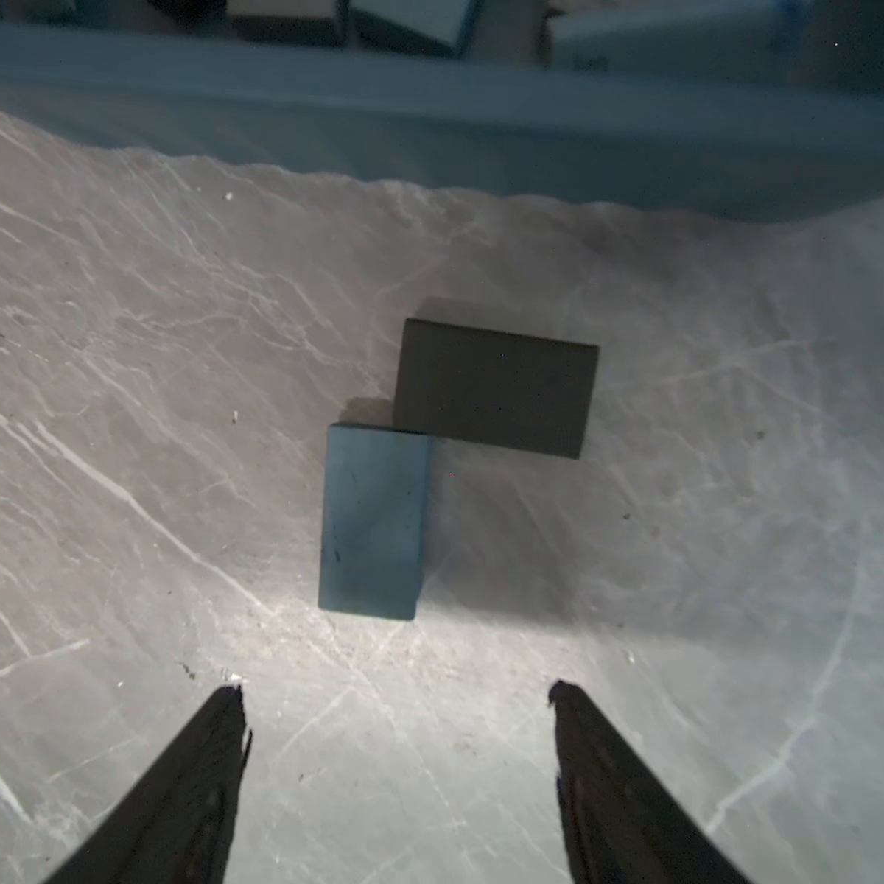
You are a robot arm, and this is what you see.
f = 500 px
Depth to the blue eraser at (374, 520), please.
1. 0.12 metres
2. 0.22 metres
1. 0.12 metres
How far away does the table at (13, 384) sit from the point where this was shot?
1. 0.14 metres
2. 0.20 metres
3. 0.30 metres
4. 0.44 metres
1. 0.14 metres
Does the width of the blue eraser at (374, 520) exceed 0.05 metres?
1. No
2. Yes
1. No
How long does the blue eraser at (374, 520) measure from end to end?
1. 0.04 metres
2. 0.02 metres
1. 0.04 metres
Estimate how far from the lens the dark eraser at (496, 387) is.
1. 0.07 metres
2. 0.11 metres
2. 0.11 metres
